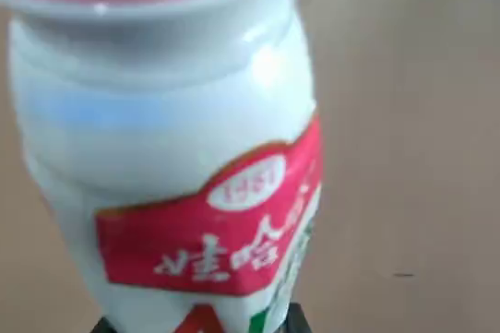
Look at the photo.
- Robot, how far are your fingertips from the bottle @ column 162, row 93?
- Estimated at 0.123 m.
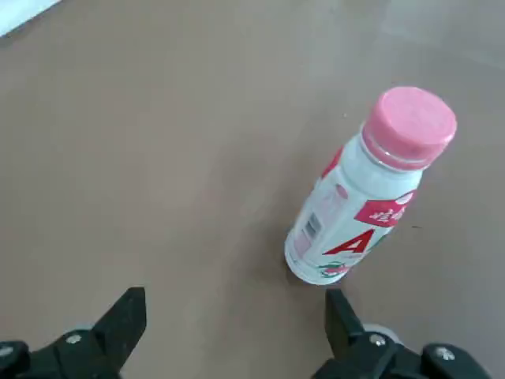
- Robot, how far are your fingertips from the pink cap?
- Estimated at 0.116 m.
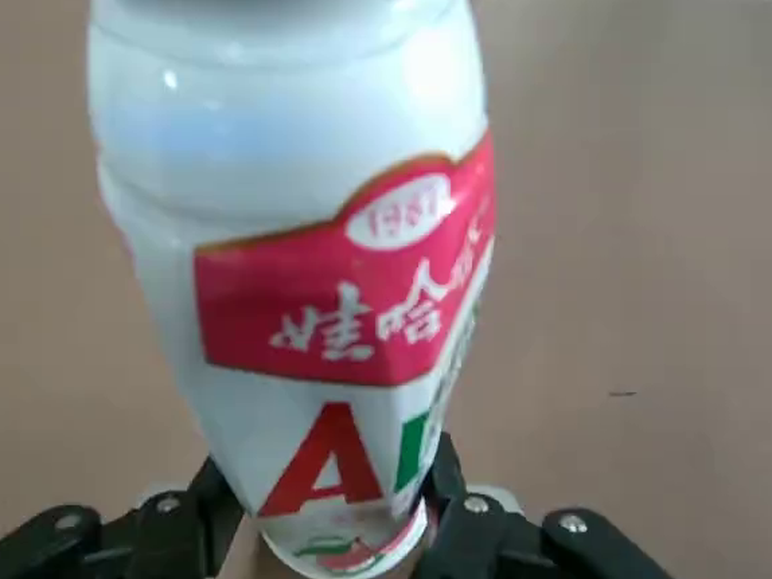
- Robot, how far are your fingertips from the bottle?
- Estimated at 0.125 m.
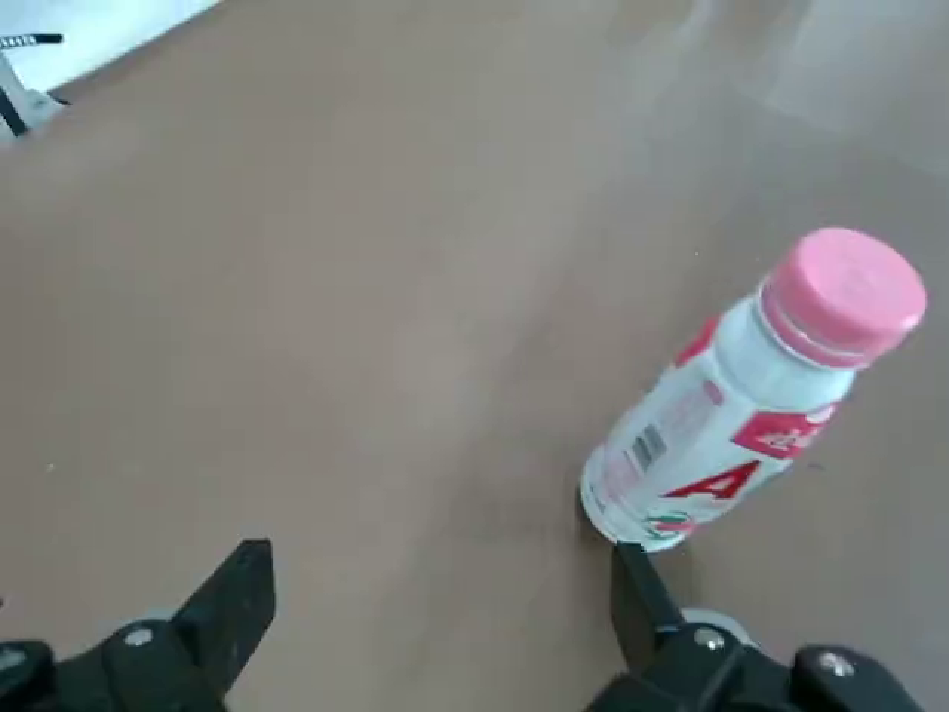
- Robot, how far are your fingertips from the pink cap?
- Estimated at 0.132 m.
